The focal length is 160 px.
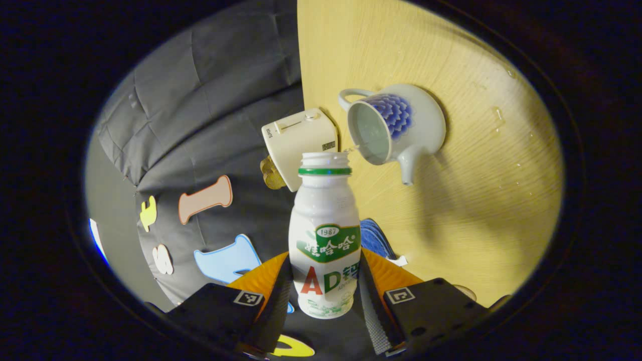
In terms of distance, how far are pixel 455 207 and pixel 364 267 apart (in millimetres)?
161

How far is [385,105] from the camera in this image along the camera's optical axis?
119 millimetres

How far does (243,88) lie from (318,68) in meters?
0.374

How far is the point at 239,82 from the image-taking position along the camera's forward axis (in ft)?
1.566

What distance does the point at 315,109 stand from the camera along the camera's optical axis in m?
0.386

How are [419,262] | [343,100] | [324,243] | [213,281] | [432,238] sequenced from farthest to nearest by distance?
[213,281]
[419,262]
[432,238]
[343,100]
[324,243]

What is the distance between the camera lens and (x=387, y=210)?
348mm

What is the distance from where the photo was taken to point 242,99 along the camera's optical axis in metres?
0.480

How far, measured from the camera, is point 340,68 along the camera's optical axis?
8.90 inches

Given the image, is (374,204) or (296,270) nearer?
(296,270)

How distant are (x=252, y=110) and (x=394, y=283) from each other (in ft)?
2.061

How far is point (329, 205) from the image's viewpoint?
104 millimetres

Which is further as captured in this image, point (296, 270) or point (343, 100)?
point (343, 100)

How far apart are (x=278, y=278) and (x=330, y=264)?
0.040 m

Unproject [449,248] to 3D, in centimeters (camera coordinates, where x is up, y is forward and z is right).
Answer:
(-12.6, 18.1, 21.6)

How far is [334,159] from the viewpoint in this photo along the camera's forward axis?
0.106m

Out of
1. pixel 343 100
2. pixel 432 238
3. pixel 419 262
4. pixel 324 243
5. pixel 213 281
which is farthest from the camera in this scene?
pixel 213 281

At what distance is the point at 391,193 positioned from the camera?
11.85 inches

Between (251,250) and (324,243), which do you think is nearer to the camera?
(324,243)

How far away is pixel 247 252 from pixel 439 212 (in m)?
0.579

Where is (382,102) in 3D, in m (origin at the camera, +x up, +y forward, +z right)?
(0.083, 0.121, 0.056)

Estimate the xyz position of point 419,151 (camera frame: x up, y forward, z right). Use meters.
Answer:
(0.035, 0.134, 0.096)

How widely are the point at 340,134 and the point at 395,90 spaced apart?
0.828 feet
